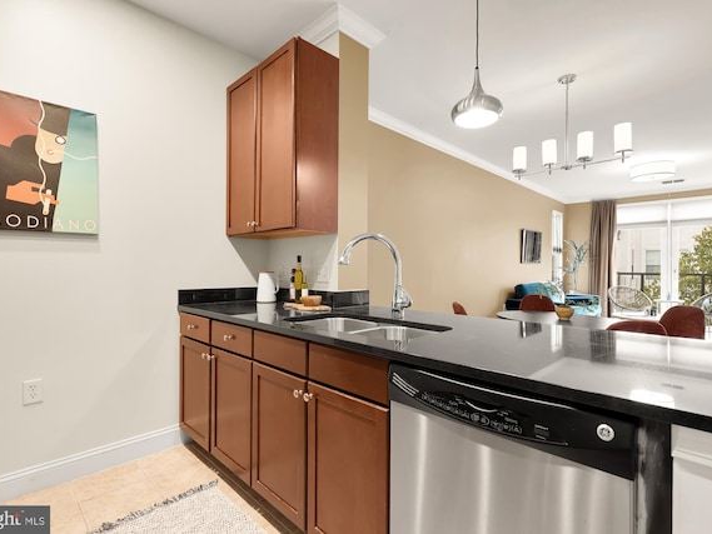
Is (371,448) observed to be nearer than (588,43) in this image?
Yes

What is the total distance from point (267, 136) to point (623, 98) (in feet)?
10.8

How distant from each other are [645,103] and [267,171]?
11.9 ft

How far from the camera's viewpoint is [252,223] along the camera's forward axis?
94.9 inches

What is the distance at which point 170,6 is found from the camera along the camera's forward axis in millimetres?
2277

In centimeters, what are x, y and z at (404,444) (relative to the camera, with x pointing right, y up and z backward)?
(15, -54, -113)

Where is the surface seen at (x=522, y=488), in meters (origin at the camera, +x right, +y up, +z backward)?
(0.39, -0.52, -0.88)

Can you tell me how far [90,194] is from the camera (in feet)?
6.85

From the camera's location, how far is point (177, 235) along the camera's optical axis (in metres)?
2.44

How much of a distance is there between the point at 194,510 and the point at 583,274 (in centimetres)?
871

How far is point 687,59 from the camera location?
2.75 meters

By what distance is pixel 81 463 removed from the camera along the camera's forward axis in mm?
2075

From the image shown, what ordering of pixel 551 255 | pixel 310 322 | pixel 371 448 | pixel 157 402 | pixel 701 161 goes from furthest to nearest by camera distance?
1. pixel 551 255
2. pixel 701 161
3. pixel 157 402
4. pixel 310 322
5. pixel 371 448

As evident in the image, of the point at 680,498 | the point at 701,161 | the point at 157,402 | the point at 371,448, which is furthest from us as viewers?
the point at 701,161

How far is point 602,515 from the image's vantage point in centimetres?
76

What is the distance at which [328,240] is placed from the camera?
2.43m

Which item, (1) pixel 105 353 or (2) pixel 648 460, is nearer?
(2) pixel 648 460

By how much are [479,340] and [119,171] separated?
217 cm

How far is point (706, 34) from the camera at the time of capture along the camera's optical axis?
2452 mm

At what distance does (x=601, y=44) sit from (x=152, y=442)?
3.99 metres

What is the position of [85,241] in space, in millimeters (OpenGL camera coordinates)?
(-1482, 138, -2088)

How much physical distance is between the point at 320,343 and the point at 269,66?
178cm
